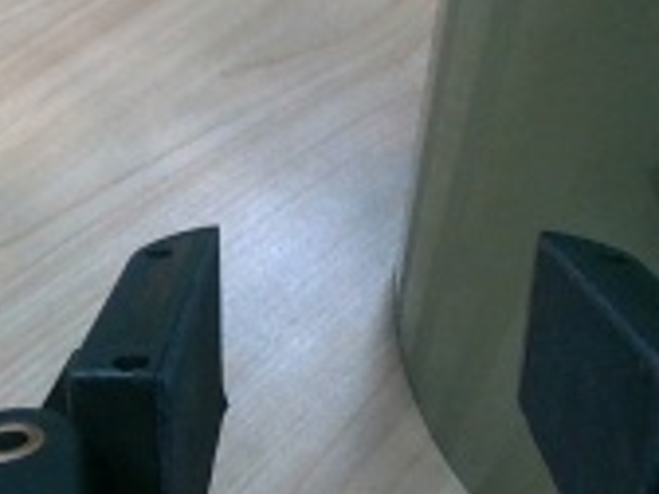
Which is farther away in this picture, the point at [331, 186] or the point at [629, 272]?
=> My answer is the point at [331, 186].
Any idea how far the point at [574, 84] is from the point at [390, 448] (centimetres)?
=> Roughly 10.3 cm.
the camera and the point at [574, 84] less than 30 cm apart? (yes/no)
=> Yes.
